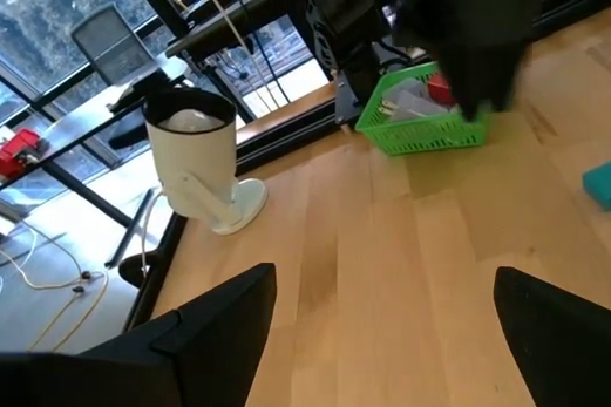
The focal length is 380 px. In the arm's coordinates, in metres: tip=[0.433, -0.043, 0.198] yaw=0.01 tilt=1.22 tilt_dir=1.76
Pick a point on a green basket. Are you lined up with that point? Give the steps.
Green basket: pixel (434, 133)
Where the gripper would land, going straight down: below the picture
Error right in the picture ≈ 0.017 m
Error up in the picture ≈ 0.304 m
Picture right, in the arm's axes = (cos(yaw), sin(yaw)) = (cos(0.01), sin(0.01)) = (1.000, 0.010)
Picture up, in the arm's axes = (-sin(yaw), cos(yaw)) = (-0.010, 1.000)
Move = error right · picture right + error up · picture up = 0.017 · (1.000, 0.010) + 0.304 · (-0.010, 1.000) = (0.014, 0.304) m
New position = tip + move = (0.433, -0.043) + (0.014, 0.304) = (0.447, 0.261) m
Length of the move = √(0.014² + 0.304²) = 0.304 m
Lined up (within 0.02 m)? 0.304 ≥ 0.02, so no
